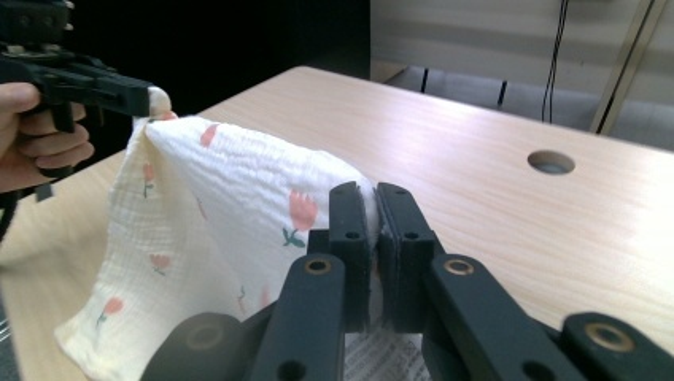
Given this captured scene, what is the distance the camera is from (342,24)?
133.9 cm

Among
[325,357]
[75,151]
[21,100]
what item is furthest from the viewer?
[75,151]

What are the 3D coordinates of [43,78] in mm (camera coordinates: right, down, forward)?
(-214, -82, 251)

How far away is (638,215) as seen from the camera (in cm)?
32.9

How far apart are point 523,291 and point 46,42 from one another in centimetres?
45.3

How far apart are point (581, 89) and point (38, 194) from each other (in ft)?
5.387

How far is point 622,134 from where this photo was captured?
1.415 m

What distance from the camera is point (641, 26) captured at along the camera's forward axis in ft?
3.584

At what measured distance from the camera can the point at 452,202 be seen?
14.81 inches

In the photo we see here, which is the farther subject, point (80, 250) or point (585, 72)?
point (585, 72)

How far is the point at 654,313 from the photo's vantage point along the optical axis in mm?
257

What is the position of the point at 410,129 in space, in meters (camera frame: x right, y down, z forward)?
(0.109, -0.089, 0.505)

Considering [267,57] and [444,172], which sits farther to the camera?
[267,57]

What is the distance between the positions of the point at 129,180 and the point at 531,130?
468mm

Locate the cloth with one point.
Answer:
[239, 207]

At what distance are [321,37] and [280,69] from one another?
0.640 ft

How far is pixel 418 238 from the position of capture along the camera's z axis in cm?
7.8

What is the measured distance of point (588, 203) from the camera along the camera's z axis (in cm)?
34.8
